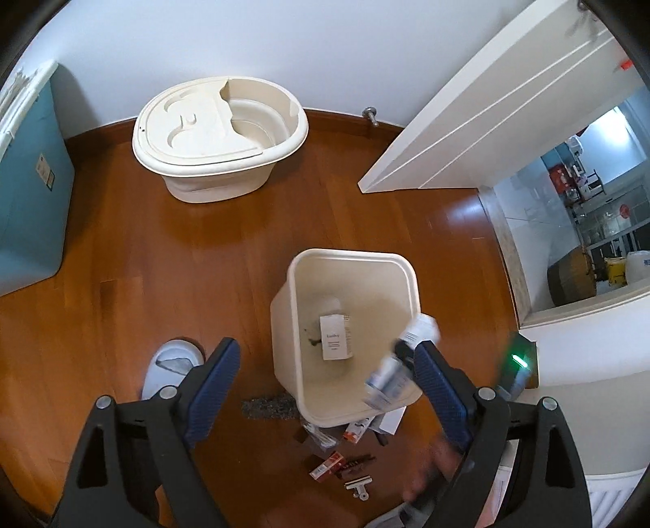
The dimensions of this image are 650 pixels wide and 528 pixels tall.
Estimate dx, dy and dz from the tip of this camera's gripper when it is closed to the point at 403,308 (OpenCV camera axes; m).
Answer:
(0.130, 0.019, 0.263)

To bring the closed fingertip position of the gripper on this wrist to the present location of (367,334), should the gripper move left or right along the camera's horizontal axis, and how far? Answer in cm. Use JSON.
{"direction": "right", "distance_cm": 8.6}

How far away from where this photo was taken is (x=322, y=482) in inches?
18.04

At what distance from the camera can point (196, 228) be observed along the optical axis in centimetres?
51.7

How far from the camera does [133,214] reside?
46.2 centimetres

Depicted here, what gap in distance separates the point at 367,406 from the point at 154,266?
1.624 feet

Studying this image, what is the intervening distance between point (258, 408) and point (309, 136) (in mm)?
765

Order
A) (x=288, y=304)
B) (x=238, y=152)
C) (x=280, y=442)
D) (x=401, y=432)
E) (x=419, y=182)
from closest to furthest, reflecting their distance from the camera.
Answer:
1. (x=288, y=304)
2. (x=238, y=152)
3. (x=280, y=442)
4. (x=401, y=432)
5. (x=419, y=182)

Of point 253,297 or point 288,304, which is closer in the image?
point 288,304

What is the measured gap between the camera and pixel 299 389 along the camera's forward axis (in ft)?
0.91

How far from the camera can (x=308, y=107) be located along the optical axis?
0.64m

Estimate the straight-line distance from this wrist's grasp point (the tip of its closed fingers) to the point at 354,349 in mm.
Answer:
409

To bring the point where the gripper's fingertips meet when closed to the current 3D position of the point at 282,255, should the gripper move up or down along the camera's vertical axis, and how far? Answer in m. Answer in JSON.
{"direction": "up", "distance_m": 0.080}

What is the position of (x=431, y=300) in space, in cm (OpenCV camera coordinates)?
(32.7, 7.8, 71.2)

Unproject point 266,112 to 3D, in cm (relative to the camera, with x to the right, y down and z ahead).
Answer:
(-14.3, -40.9, 52.9)

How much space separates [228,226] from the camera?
54.6 centimetres

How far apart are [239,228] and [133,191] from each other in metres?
0.31

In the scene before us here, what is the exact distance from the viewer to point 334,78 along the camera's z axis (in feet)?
1.77

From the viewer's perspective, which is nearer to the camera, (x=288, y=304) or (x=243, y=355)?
(x=288, y=304)

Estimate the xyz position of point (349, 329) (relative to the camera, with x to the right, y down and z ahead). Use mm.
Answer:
(55, 117, 535)

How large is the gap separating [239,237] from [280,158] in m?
0.21

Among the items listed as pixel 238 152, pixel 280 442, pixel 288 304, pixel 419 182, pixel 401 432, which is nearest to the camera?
pixel 288 304

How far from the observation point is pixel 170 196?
0.51 m

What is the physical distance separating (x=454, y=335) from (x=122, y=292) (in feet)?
3.02

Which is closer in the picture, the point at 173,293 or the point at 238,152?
the point at 238,152

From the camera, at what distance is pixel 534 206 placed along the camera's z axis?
1450mm

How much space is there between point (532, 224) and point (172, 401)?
202.7cm
